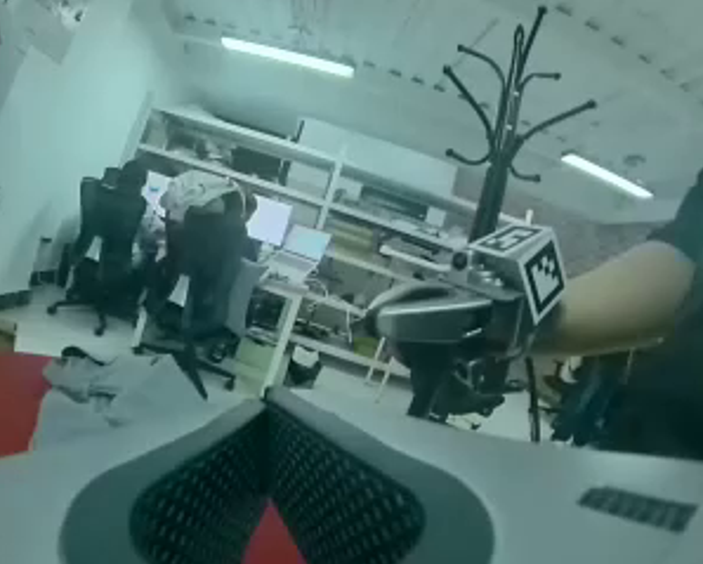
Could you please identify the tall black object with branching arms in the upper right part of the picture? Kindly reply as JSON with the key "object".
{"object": "coat rack"}

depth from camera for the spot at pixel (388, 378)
3.26 metres

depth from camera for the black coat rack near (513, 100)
0.78 metres

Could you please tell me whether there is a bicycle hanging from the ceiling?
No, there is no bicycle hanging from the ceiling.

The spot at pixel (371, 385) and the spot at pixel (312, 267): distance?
1.23 metres

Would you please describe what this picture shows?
The picture shows a tilted view of an indoor workspace with desks, screens, black office chairs, shelves and a coat rack, with a person's arm beside a device bearing black-and-white markers on the right and gripper fingers in the foreground.

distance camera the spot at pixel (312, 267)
2.43 metres

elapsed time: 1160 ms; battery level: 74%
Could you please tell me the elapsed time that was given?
1160 ms

